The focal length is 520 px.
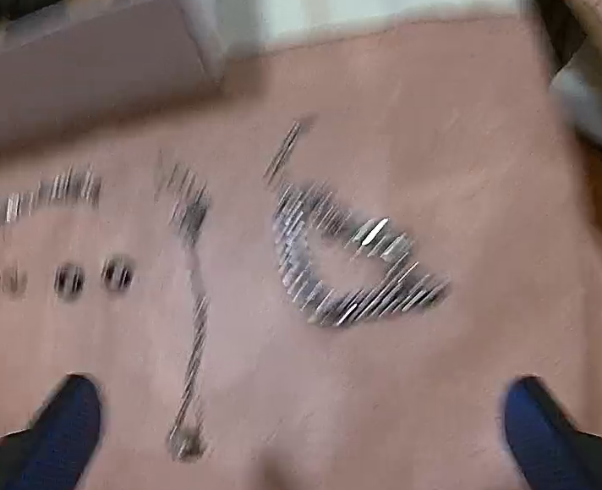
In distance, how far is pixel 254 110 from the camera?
0.751ft

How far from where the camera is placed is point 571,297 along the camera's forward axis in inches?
7.12

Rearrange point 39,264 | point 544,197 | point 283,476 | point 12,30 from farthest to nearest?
point 12,30 → point 39,264 → point 544,197 → point 283,476

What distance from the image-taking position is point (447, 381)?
17.8 centimetres

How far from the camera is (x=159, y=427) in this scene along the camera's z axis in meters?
0.19

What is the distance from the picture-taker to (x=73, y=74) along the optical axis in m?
0.21

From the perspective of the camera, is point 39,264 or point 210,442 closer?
point 210,442

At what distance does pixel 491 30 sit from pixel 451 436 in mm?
185

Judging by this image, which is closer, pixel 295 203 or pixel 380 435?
pixel 380 435

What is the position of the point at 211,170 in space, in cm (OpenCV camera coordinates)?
(-3.8, -3.2, 22.1)

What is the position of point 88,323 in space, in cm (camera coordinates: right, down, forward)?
(-9.0, 3.3, 20.6)

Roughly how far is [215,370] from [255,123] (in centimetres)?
10.8

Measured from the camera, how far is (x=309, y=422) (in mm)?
180

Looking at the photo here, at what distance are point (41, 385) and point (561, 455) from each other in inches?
7.88

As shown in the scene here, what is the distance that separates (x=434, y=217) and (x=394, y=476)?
99mm

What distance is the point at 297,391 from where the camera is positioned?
0.607 ft

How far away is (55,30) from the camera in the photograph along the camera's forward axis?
7.11 inches
